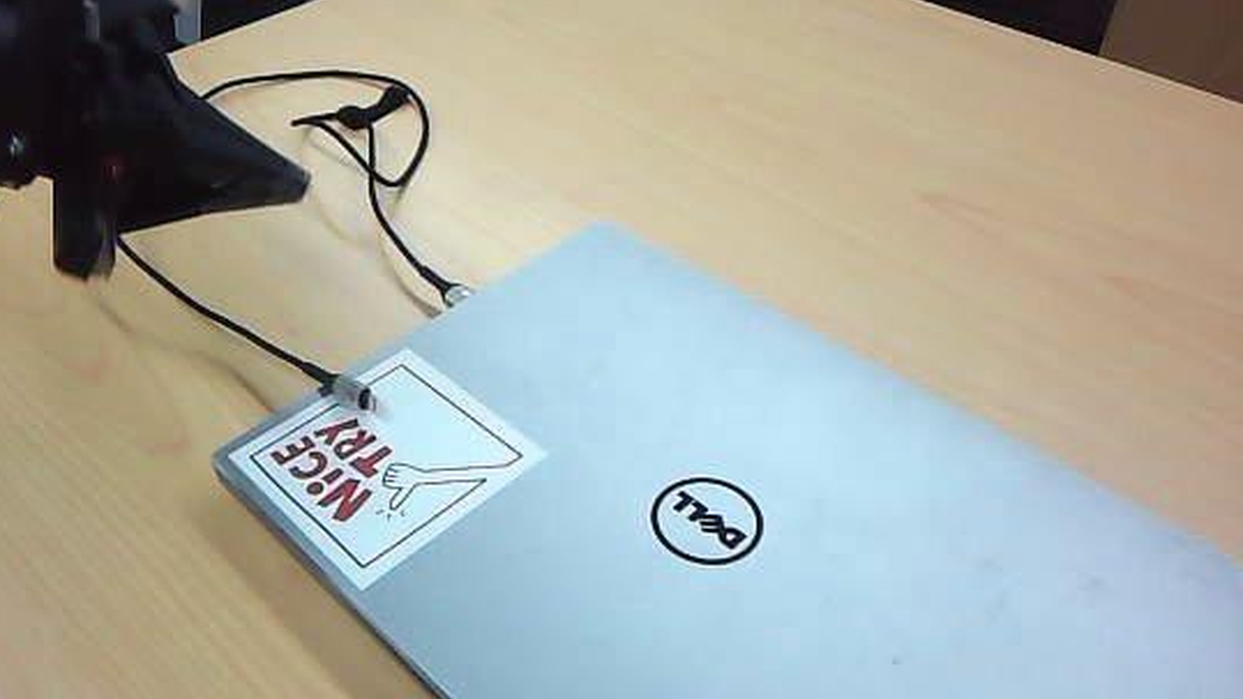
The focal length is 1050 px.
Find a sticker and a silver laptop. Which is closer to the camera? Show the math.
Sticker: at (370, 483), depth ~ 40.1 cm
Silver laptop: at (764, 610), depth ~ 35.3 cm
Depths: 35.3 < 40.1
Answer: silver laptop
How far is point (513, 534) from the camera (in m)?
0.380
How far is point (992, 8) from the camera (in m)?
1.958
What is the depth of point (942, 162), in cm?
59.2
